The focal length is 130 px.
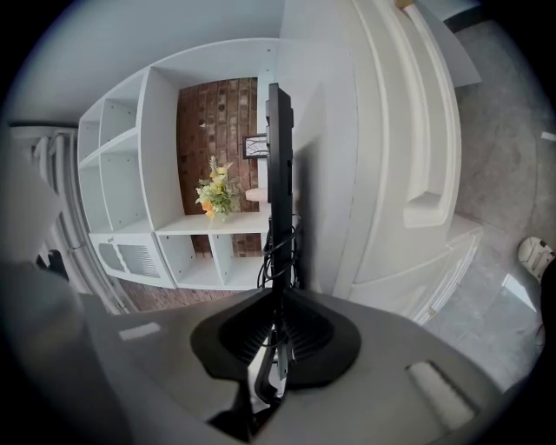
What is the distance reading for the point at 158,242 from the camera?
0.409m

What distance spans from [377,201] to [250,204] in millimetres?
657

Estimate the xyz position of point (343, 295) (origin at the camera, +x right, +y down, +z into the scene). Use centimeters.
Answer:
(5.4, 6.2, 9.6)

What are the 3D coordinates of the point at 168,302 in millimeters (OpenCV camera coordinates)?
(-1035, 748, 907)

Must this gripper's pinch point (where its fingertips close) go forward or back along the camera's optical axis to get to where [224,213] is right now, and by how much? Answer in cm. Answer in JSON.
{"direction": "forward", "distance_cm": 33.7}

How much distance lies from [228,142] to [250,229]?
48.6 centimetres

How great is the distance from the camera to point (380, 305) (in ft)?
0.354

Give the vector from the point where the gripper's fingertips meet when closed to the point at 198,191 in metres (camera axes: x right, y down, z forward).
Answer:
(-0.274, -0.161, 0.304)

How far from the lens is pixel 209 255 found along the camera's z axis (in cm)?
77.5

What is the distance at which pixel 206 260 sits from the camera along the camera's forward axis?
667 mm

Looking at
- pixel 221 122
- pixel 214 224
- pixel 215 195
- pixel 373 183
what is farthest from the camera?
pixel 221 122

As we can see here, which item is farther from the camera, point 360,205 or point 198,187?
point 198,187

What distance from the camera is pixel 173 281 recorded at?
474 mm

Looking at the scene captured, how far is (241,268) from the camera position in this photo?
62.4cm

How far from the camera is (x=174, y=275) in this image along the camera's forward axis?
0.468 meters

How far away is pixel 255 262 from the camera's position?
2.189 ft

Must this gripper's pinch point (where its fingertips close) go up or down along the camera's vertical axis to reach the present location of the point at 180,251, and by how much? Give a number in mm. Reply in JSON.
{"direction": "down", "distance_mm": 86}

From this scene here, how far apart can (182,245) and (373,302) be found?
2.381 ft

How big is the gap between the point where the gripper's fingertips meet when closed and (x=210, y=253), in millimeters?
804

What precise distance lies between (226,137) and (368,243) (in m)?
0.741

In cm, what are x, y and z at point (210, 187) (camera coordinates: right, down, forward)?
(-22.2, -11.5, 39.2)

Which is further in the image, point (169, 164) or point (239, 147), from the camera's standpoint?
point (239, 147)

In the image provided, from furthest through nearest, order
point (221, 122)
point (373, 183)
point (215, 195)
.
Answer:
point (221, 122) → point (215, 195) → point (373, 183)

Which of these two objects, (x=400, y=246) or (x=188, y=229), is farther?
(x=188, y=229)

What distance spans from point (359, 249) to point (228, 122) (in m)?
0.768

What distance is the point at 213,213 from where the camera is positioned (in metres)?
0.412

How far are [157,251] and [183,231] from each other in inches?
6.73
